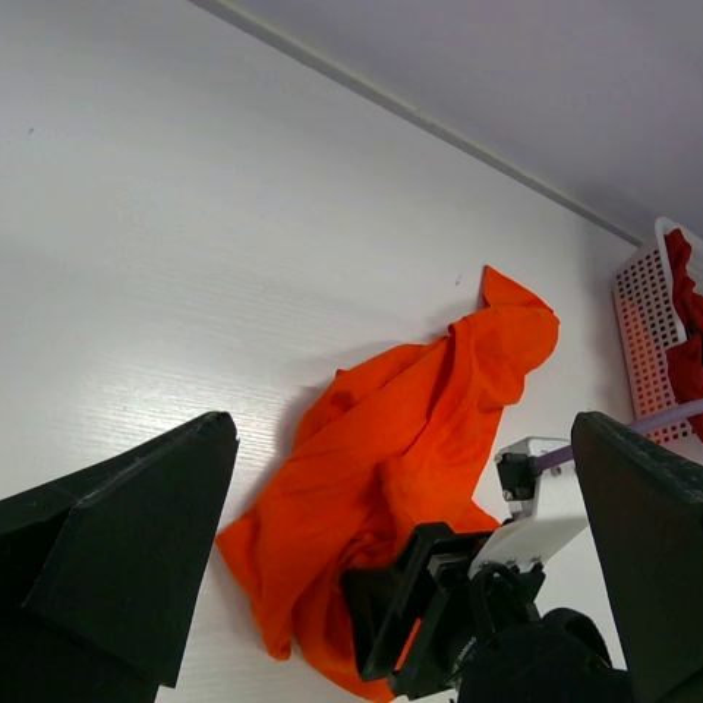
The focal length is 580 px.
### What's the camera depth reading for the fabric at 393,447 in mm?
It's 445 millimeters away.

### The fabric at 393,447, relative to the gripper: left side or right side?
Left, that's it.

